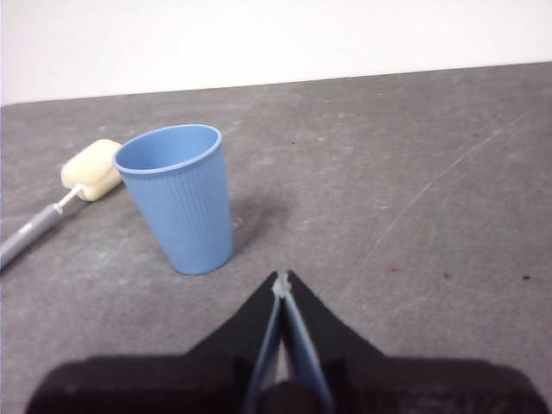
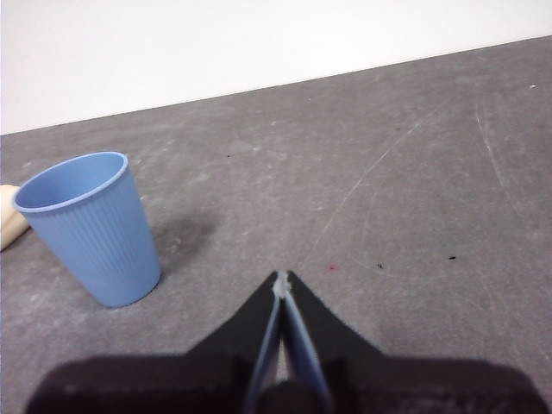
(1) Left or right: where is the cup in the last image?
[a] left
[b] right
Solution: a
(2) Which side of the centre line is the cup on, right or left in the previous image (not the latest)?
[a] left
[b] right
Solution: a
